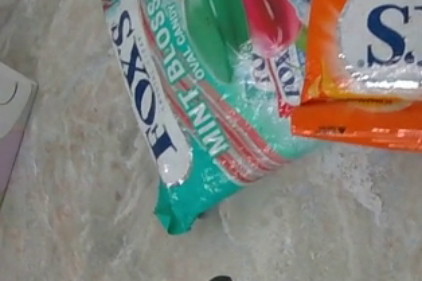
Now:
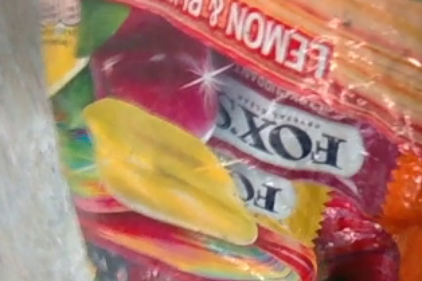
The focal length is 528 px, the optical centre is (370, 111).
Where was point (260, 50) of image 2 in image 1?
out of view
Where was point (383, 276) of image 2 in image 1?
moved
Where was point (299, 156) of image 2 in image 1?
out of view
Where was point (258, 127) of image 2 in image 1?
out of view
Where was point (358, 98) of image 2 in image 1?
out of view
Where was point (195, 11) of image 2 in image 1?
out of view
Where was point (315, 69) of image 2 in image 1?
out of view
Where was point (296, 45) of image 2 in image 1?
out of view
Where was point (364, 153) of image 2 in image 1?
out of view
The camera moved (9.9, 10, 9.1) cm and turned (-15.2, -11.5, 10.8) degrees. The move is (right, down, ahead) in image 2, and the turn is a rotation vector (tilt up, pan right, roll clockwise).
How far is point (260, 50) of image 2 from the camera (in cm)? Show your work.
In image 1: out of view, so can't triangulate
Depth by eye: about 7.8 cm
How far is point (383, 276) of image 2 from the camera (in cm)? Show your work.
In image 1: it moved, so can't triangulate
Depth by eye: about 7.7 cm
